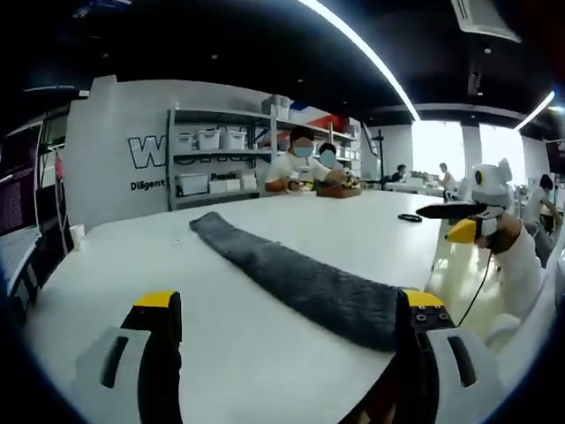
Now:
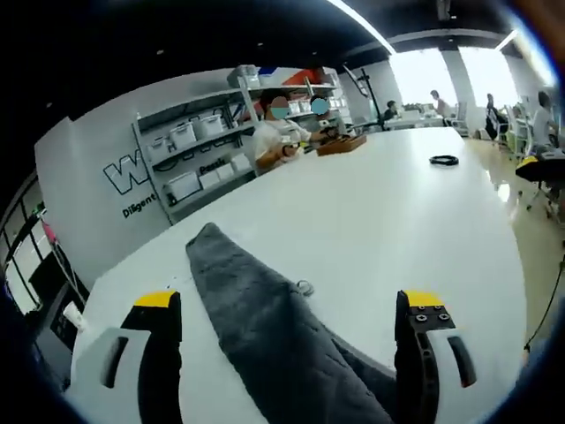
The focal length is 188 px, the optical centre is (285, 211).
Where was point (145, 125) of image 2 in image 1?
[179, 117]
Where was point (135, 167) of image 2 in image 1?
[157, 150]
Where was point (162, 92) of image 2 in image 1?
[203, 93]
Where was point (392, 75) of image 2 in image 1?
[410, 140]
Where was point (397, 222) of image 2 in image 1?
[346, 241]
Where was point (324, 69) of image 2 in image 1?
[350, 119]
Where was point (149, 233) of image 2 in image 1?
[147, 213]
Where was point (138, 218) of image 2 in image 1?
[142, 195]
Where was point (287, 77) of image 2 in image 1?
[314, 118]
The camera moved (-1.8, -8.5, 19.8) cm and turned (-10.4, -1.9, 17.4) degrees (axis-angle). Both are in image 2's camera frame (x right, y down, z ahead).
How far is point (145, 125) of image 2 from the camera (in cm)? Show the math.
In image 1: (179, 117)
Lens distortion: too large to triangulate
Depth ~ 162.9 cm
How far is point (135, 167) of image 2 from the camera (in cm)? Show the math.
In image 1: (157, 150)
Lens distortion: too large to triangulate
Depth ~ 181.9 cm
